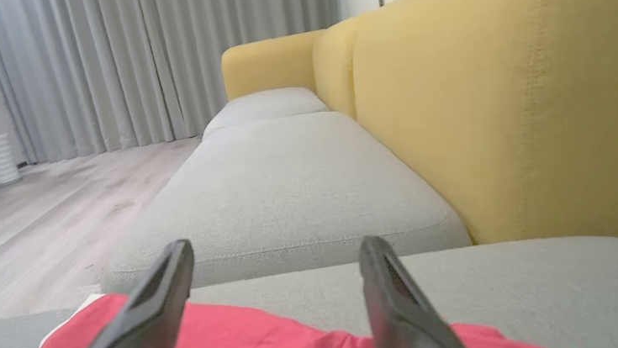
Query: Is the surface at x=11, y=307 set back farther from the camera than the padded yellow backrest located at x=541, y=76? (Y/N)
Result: Y
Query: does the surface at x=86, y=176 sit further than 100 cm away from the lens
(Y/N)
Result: Y
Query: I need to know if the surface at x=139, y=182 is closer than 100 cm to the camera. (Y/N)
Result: N
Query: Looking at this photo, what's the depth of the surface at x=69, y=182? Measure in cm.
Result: 265.9 cm
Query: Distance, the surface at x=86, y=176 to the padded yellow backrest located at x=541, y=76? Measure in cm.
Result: 293.7 cm
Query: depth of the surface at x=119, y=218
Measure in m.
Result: 1.794 m
